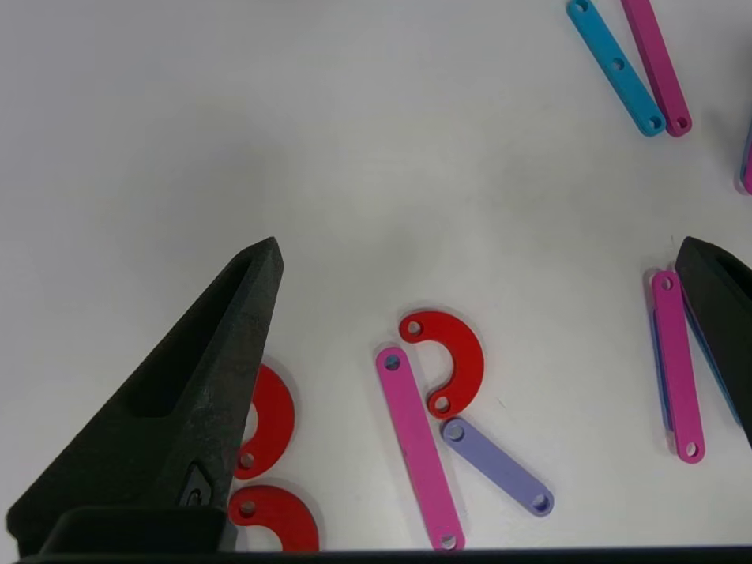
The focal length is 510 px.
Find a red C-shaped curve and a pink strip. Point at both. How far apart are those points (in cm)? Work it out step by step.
Red C-shaped curve: at (261, 450), depth: about 29.5 cm
Pink strip: at (397, 381), depth: about 31.2 cm
Difference in the image plane: about 8.7 cm
Depth difference = 31.2 - 29.5 = 1.7 cm
Total distance = sqrt(difference in the image plane^2 + depth difference^2) = sqrt(8.7^2 + 1.7^2) = 8.9 cm
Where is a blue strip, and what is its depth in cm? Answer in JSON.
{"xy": [587, 20], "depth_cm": 37.5}
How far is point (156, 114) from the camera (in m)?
0.320
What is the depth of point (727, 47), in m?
0.407
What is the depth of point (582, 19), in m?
0.375
